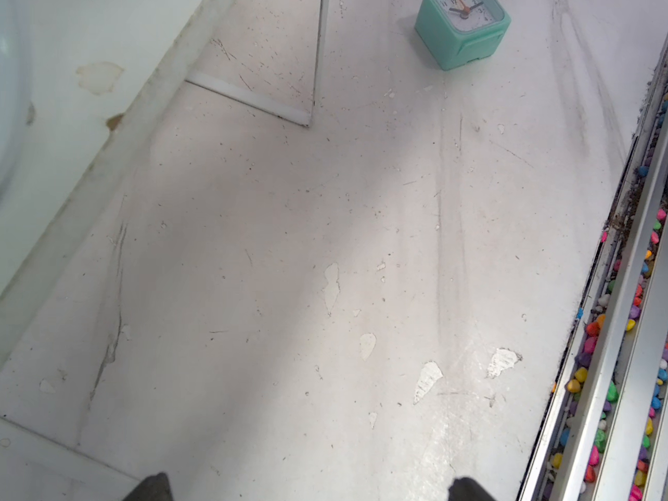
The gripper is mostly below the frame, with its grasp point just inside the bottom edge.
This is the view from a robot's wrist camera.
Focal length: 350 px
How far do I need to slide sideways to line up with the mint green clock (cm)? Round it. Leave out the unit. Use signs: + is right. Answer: 13
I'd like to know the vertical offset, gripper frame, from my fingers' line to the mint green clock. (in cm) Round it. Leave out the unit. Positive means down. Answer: -16
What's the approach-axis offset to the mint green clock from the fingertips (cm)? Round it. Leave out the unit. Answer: 32
